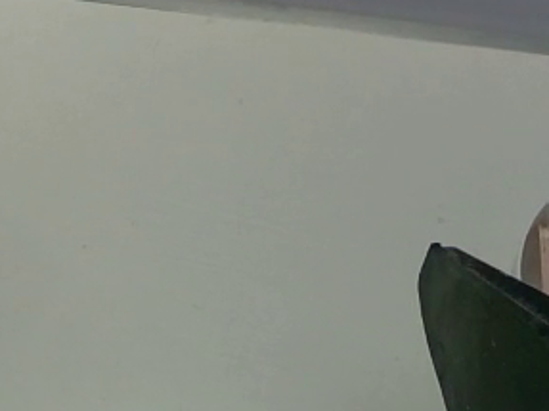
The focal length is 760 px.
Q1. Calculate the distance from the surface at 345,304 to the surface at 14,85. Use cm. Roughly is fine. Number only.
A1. 34

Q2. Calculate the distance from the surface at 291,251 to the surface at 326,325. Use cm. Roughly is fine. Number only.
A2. 6

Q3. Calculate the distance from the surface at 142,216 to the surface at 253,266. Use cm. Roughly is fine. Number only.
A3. 9

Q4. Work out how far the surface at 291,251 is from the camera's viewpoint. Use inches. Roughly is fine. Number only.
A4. 20

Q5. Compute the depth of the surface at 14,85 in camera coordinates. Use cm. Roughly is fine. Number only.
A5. 62

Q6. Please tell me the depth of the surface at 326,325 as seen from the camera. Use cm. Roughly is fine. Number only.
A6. 48

